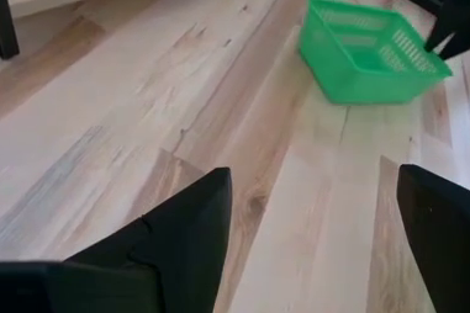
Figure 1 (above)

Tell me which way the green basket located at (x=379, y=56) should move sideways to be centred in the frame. left
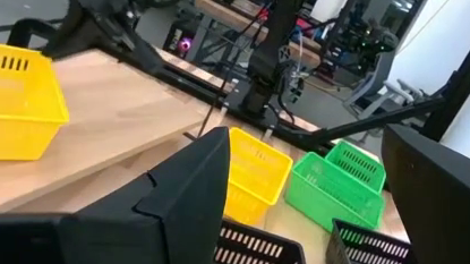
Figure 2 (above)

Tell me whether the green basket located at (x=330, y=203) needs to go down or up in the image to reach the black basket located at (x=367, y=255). down
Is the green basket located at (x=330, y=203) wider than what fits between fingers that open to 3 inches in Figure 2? yep
